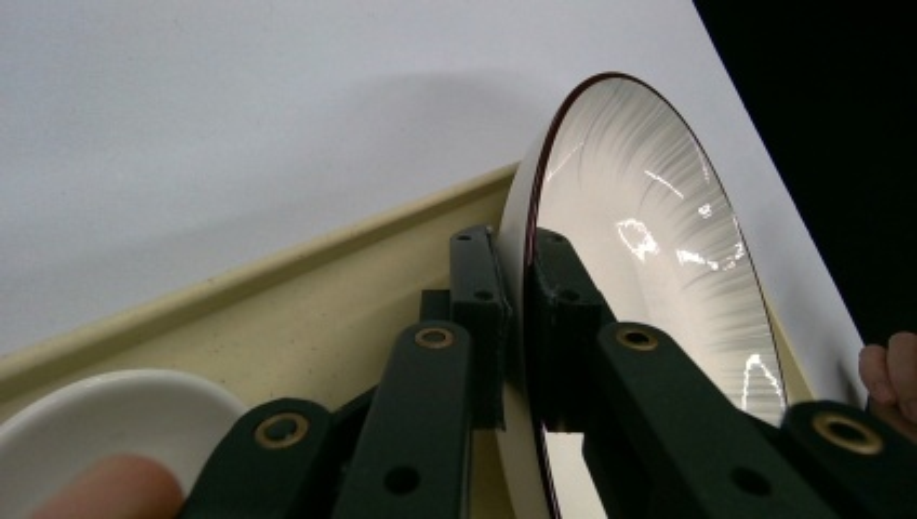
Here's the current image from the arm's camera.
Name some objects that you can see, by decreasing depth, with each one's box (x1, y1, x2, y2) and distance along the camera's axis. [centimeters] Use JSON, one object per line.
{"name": "white plate", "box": [497, 74, 785, 517], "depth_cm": 19.0}
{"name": "beige plastic tray", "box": [0, 167, 515, 517], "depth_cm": 11.0}
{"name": "white plate", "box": [0, 370, 247, 517], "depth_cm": 7.1}

